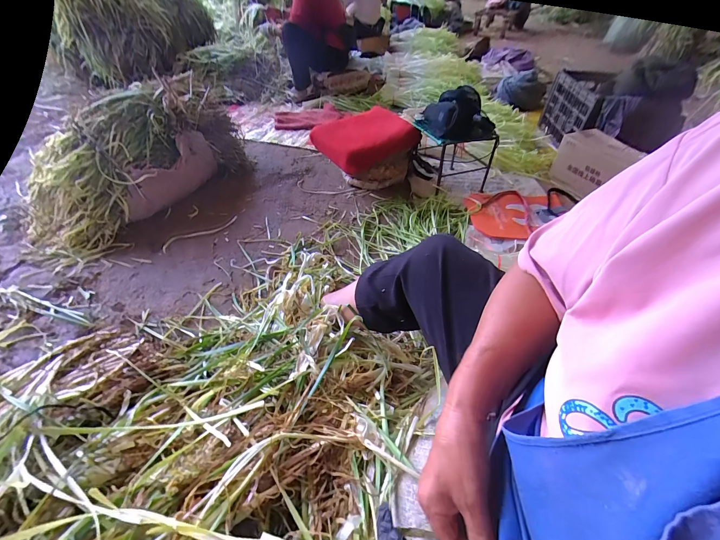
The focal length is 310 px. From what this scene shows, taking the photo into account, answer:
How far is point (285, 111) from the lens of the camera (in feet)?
6.695

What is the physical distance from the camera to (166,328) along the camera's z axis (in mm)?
828

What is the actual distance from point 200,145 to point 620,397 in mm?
1440

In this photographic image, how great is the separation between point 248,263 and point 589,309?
3.146ft

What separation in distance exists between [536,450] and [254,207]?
4.029ft

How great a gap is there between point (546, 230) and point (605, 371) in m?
0.216

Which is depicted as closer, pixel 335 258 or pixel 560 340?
pixel 560 340

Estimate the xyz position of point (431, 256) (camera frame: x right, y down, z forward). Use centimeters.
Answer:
(12.3, -2.4, 53.4)

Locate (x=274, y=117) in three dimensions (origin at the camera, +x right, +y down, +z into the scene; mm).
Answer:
(-544, -969, 1963)

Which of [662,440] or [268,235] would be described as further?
[268,235]

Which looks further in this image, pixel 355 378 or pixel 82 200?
pixel 82 200

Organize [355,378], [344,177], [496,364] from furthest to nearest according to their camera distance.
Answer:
[344,177], [355,378], [496,364]

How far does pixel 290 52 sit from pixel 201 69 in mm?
691

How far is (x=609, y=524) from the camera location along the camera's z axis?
0.167 m

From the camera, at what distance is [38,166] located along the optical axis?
1.062 m

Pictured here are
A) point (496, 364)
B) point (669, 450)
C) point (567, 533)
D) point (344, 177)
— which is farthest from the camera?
point (344, 177)

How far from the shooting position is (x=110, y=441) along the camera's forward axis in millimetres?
502

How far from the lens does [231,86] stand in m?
2.159

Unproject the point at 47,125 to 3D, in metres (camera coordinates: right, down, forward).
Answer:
(-1.910, -0.883, 1.889)

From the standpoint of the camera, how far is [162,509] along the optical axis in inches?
16.10

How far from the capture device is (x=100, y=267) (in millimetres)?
998

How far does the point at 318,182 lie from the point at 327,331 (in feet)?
2.925

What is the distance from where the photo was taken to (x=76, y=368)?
62.0 cm
